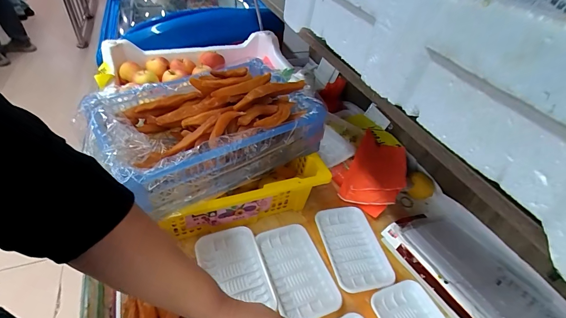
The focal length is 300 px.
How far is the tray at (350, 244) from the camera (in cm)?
59.9
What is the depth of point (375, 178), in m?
0.67
